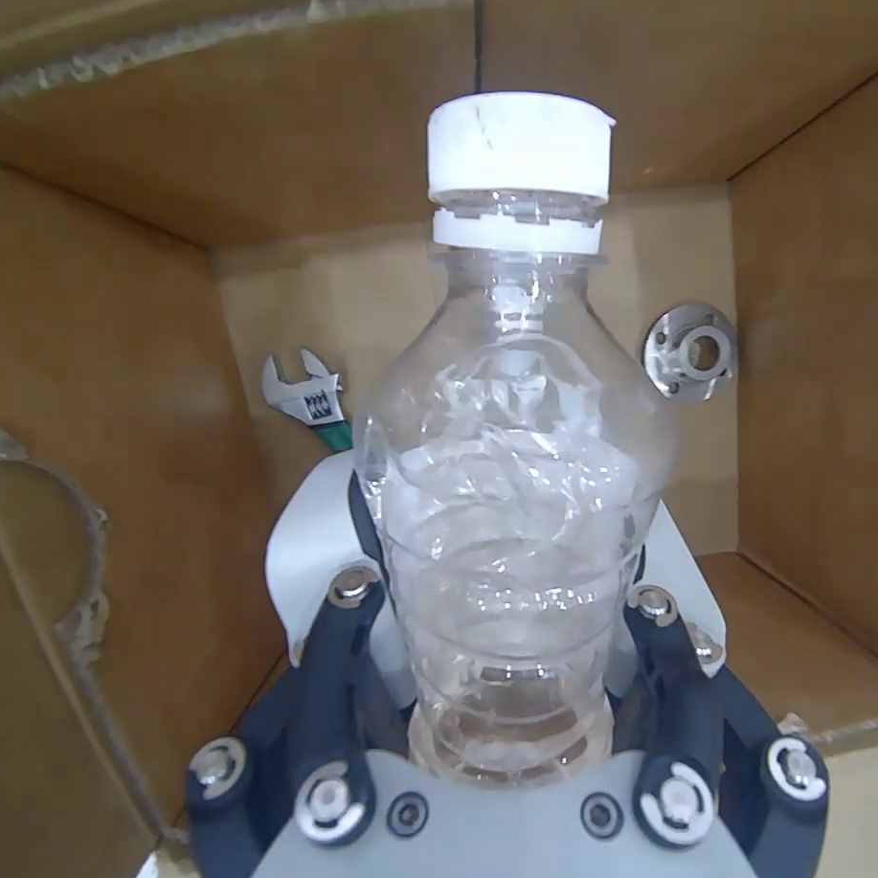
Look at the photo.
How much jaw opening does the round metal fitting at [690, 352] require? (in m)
About 0.058 meters

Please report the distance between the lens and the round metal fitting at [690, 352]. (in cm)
About 26.9 centimeters

